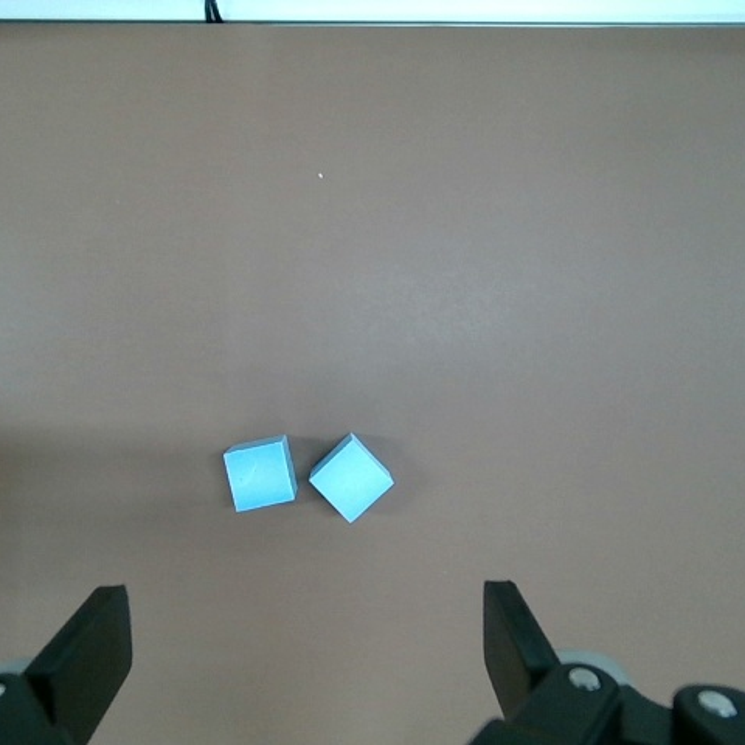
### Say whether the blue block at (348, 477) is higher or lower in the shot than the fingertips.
higher

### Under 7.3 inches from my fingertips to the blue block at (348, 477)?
no

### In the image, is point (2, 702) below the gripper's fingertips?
yes

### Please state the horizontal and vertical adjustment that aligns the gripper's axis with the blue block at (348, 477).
0.6 inches to the right, then 3.7 inches down

